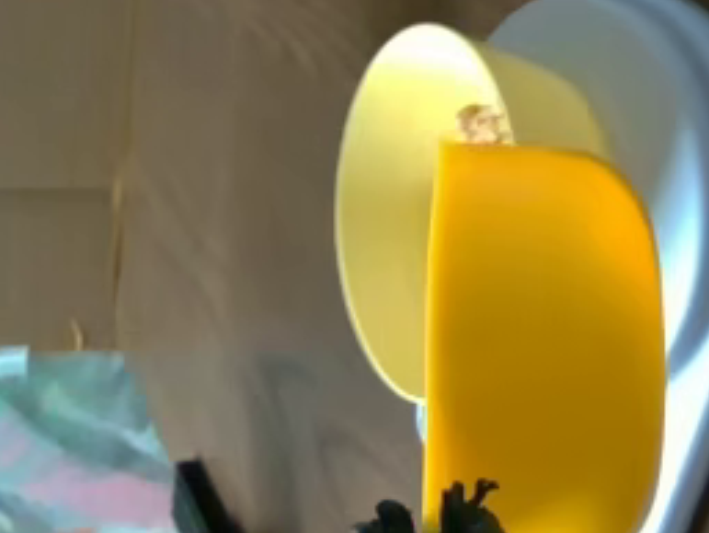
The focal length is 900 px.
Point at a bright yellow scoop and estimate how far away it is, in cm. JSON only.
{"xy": [542, 346], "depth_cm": 11.5}
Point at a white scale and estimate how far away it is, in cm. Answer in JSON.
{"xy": [622, 37], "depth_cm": 26.5}
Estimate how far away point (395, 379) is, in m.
0.304
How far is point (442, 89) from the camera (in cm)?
31.3
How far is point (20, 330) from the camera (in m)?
1.063
